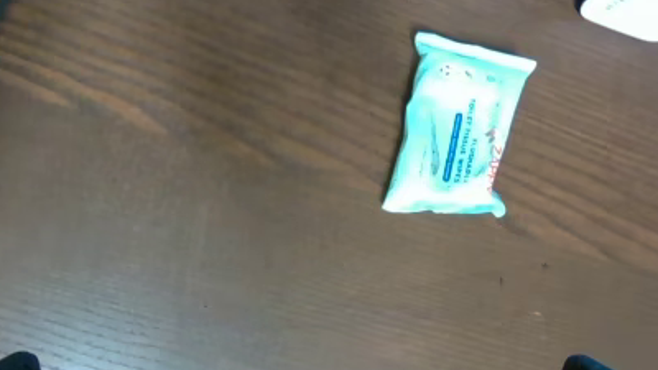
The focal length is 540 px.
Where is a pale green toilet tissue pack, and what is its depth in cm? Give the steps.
Pixel: (472, 78)
Edges: (444, 213), (476, 47)
Size in the image = √((476 - 444)² + (213 - 47)²) = 169 px
Physical size ≈ 12.0 cm
Distance = focal length × physical size / size in the image = 540 × 12.0 / 169 = 38.3 cm
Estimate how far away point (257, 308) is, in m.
0.355
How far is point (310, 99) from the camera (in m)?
0.374
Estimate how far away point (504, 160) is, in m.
0.404
